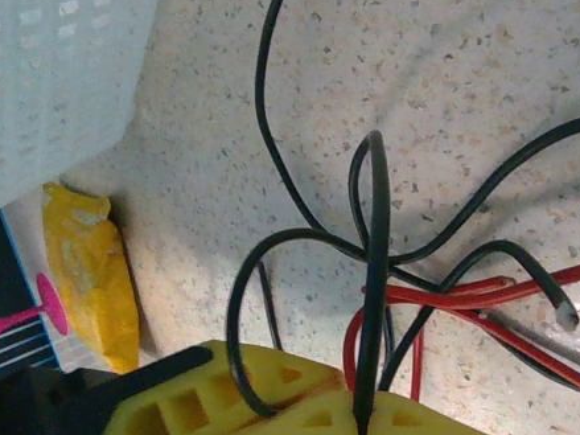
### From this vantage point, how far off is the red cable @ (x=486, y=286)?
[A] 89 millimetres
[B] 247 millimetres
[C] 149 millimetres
C

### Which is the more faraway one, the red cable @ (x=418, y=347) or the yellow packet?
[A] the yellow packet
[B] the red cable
A

